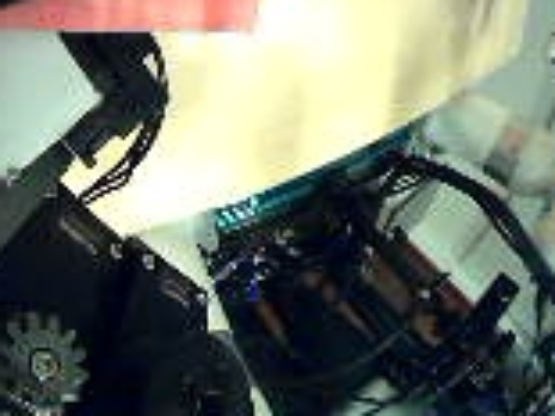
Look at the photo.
Q: What's the camera's distance to the spot at x=227, y=267? Don't use digits.
A: forty centimetres
Q: Please tell me the depth of the spot at x=316, y=109 as seen from the camera. Don't use digits.
A: nineteen centimetres
Q: Give the 3D distance separating the spot at x=227, y=267 and the spot at x=316, y=109. Don't use digits.
A: twenty-seven centimetres
Q: In this picture, how far from the camera is the spot at x=298, y=152? Don't use digits.
A: twenty-two centimetres
